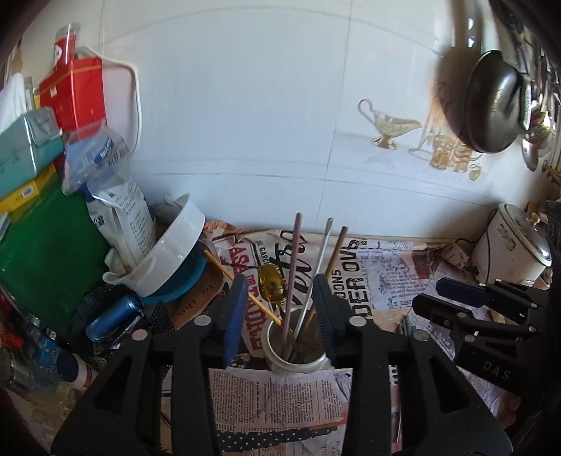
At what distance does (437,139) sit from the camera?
12.45 inches

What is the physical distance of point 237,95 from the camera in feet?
0.936

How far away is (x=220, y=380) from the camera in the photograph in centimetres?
25.7

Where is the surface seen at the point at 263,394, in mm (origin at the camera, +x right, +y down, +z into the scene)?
(-25, 249, 247)

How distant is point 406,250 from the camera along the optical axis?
0.495m

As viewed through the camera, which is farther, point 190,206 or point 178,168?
point 178,168

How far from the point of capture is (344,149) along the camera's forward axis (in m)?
0.345

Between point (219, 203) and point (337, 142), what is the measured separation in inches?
9.84

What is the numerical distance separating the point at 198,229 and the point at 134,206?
103 millimetres

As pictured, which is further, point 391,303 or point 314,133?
point 391,303

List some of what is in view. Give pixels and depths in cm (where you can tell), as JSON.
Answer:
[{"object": "pink handle", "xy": [293, 274]}, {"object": "tilted white bowl", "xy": [172, 253], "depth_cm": 25.9}, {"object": "wooden chopstick", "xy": [263, 307]}, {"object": "green box", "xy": [46, 246]}, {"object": "gold spoon", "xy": [272, 282], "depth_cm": 24.8}, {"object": "red tin", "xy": [74, 91]}]

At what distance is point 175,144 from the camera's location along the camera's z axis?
330 mm

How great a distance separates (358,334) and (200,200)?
0.399 metres

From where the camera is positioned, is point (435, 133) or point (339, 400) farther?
point (435, 133)

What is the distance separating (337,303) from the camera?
0.091 m

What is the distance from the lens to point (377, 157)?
0.352 metres

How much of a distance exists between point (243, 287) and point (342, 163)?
0.316 m

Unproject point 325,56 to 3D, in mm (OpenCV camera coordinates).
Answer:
(67, -252, 243)
